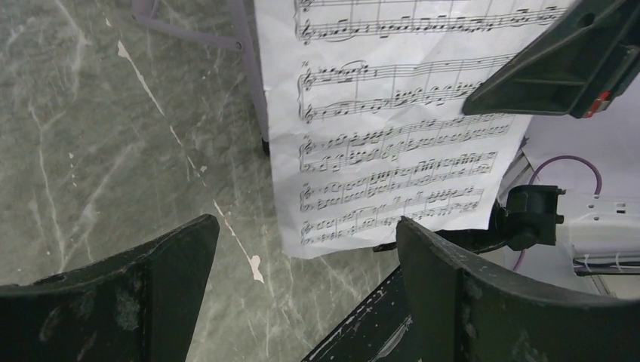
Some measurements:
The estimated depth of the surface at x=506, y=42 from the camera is 20 cm.
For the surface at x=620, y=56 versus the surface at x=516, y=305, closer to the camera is the surface at x=516, y=305.
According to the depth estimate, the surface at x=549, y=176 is 73 cm from the camera.
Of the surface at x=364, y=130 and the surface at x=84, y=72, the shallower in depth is the surface at x=364, y=130.
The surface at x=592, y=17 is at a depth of 19 cm.
